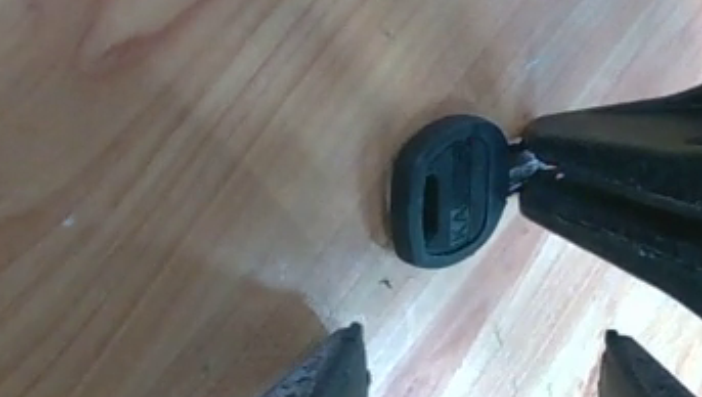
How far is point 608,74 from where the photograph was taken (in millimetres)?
189

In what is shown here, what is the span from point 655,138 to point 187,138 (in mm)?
77

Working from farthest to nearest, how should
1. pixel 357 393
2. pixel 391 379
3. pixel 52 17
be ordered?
pixel 391 379
pixel 357 393
pixel 52 17

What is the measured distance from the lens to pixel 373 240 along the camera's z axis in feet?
0.501

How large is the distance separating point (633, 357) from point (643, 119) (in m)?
0.053

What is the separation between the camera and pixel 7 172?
0.356ft

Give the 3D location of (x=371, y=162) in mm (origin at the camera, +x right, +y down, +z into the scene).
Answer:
(4, -6, 147)

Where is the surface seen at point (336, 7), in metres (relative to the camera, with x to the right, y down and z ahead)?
(-0.002, -0.028, 0.134)

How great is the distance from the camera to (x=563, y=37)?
17.4 cm

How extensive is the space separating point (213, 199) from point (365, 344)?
0.037 m

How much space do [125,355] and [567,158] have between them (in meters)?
0.081

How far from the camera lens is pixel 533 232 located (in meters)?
0.186

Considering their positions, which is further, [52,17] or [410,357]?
[410,357]

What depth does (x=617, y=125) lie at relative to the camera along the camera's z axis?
0.509ft

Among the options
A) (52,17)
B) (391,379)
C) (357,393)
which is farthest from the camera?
(391,379)

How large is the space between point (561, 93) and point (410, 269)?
0.167 feet

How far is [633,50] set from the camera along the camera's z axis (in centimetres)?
19.3

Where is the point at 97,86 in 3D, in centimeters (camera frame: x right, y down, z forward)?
(-3.0, -1.3, 11.3)

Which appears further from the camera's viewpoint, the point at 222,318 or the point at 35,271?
the point at 222,318

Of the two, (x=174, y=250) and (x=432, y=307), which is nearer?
(x=174, y=250)

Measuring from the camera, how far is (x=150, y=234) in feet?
0.405

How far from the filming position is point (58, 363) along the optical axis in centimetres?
11.9

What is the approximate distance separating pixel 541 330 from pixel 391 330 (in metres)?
0.051
